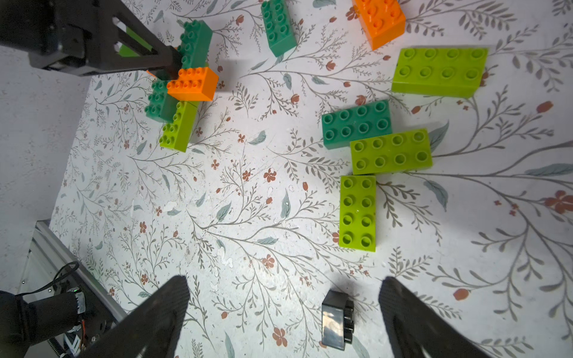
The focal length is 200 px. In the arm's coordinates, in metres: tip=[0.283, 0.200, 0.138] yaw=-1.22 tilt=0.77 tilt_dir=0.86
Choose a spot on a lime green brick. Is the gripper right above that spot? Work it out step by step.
Lime green brick: pixel (357, 237)
Spot straight below the gripper: (337, 250)
Error right in the picture: about 0.022 m
Error up in the picture: about 0.014 m
Picture right, in the arm's axes = (cos(yaw), sin(yaw)) = (cos(-1.22), sin(-1.22)) = (0.344, -0.939)
Picture up, in the arm's axes = (-sin(yaw), cos(yaw)) = (0.939, 0.344)
Move = error right * picture right + error up * picture up = 0.022 * (0.344, -0.939) + 0.014 * (0.939, 0.344) = (0.021, -0.016) m
Target = tip + move = (0.283, 0.200) + (0.021, -0.016) = (0.304, 0.184) m
Length of the move = sqrt(0.021^2 + (-0.016)^2) = 0.026 m
Lined up (within 0.02 m)? 0.026 >= 0.02, so no
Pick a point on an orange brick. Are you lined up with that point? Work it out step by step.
Orange brick: pixel (194, 86)
Spot straight below the gripper: (337, 250)
Error right in the picture: about -0.151 m
Error up in the picture: about 0.176 m
Picture right, in the arm's axes = (cos(yaw), sin(yaw)) = (cos(-1.22), sin(-1.22)) = (0.344, -0.939)
Picture up, in the arm's axes = (-sin(yaw), cos(yaw)) = (0.939, 0.344)
Move = error right * picture right + error up * picture up = -0.151 * (0.344, -0.939) + 0.176 * (0.939, 0.344) = (0.113, 0.202) m
Target = tip + move = (0.283, 0.200) + (0.113, 0.202) = (0.396, 0.402) m
Length of the move = sqrt(0.113^2 + 0.202^2) = 0.231 m
Lined up (within 0.02 m)? 0.231 >= 0.02, so no
